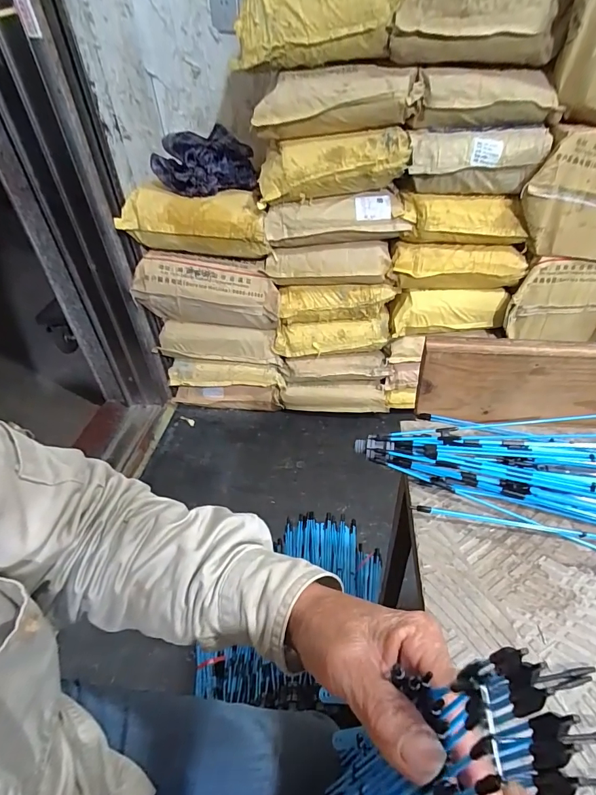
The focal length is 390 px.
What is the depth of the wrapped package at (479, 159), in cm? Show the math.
Endpoints: (408, 166), (544, 160)
True span ≈ 38.8 cm
Span in pixels = √((544 - 408)² + (166 - 160)²) = 136 px
Distance from the camera = focal length × true span / span in pixels = 390 × 38.8 / 136 = 111.3 cm
